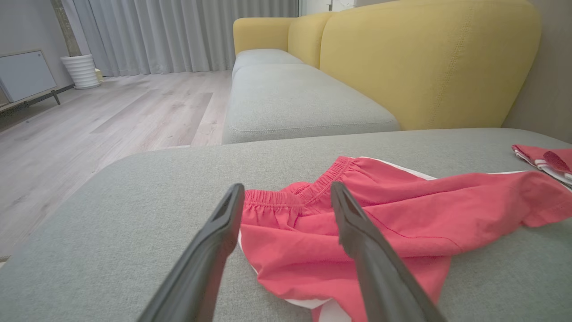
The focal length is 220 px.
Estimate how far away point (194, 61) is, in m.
3.30
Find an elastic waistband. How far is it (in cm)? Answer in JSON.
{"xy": [257, 197], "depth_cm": 22.2}
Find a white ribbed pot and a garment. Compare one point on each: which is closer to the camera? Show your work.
White ribbed pot: at (80, 65), depth ~ 243.3 cm
Garment: at (439, 217), depth ~ 23.4 cm
Depths: 23.4 < 243.3
Answer: garment
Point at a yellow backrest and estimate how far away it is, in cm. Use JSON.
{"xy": [434, 55], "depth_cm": 59.1}
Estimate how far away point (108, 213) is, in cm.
28.7
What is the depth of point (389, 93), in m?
0.79
